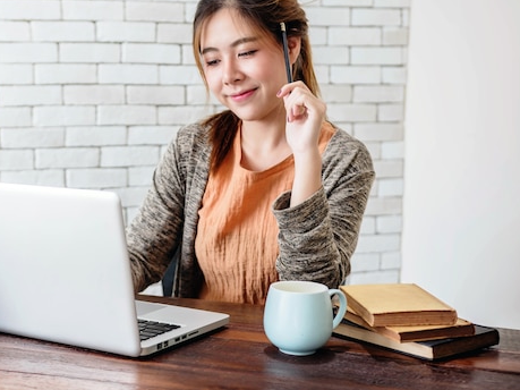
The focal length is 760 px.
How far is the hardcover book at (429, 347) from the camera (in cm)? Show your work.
Opposite edges: (333, 335), (499, 341)
True span ~ 26.9 cm
Span in pixels = sqrt((499 - 333)**2 + (341 - 335)**2) = 166 px
Distance from the camera = focal length * true span / span in pixels = 760 * 26.9 / 166 = 123.2 cm
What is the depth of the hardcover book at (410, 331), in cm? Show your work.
Opposite edges: (345, 320), (475, 330)
True span ~ 21.1 cm
Span in pixels = sqrt((475 - 345)**2 + (330 - 320)**2) = 130 px
Distance from the camera = focal length * true span / span in pixels = 760 * 21.1 / 130 = 123.4 cm
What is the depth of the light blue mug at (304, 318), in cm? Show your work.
Opposite edges: (263, 315), (345, 315)
True span ~ 13.1 cm
Span in pixels = 345 - 263 = 82 px
Distance from the camera = focal length * true span / span in pixels = 760 * 13.1 / 82 = 121.4 cm
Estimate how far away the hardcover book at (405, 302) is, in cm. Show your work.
Opposite edges: (349, 308), (450, 306)
True span ~ 16.9 cm
Span in pixels = sqrt((450 - 349)**2 + (308 - 306)**2) = 101 px
Distance from the camera = focal length * true span / span in pixels = 760 * 16.9 / 101 = 127.2 cm
